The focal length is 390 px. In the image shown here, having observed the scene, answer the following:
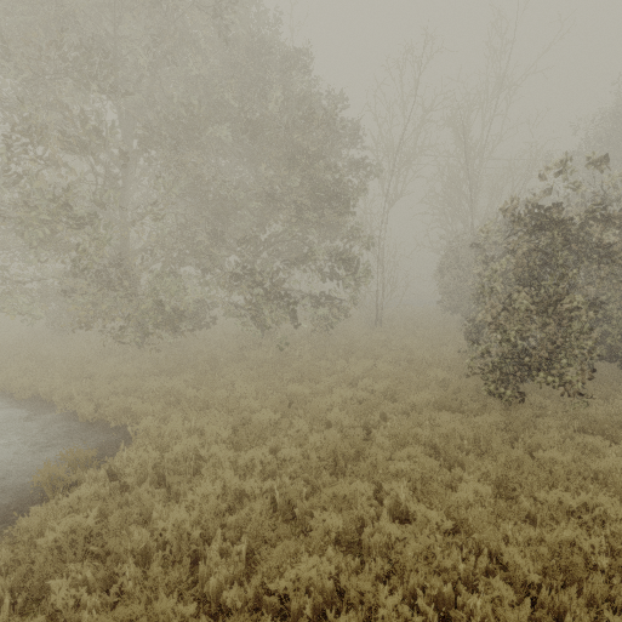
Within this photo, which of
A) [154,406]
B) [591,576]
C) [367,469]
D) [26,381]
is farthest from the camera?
[26,381]

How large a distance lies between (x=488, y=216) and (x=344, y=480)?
16.7 metres

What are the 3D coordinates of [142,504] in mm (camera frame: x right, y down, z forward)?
(-2518, 2919, 5772)

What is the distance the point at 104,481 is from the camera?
256 inches

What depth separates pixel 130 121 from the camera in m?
14.8

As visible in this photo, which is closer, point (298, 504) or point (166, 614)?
point (166, 614)

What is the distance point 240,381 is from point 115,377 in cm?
416

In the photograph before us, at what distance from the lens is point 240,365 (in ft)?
42.3

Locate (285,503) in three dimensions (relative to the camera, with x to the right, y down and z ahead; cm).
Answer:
(-39, 298, 586)

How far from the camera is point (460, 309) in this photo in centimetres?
1981

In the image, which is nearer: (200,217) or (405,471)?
(405,471)

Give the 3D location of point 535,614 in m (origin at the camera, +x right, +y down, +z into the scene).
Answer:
(2.43, 3.29, 3.99)

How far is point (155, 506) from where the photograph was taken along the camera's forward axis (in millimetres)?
5684

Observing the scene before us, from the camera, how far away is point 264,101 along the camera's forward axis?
41.4ft

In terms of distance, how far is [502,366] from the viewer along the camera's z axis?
8.81m

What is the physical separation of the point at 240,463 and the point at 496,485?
4.34m

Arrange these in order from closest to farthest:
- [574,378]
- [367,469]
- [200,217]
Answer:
[367,469]
[574,378]
[200,217]

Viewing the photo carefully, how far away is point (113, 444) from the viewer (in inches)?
331

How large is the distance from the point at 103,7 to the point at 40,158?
19.6 ft

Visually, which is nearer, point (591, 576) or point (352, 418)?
point (591, 576)

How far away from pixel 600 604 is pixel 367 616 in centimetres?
250

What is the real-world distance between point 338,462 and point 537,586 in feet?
11.2

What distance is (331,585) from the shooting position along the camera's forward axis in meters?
4.16
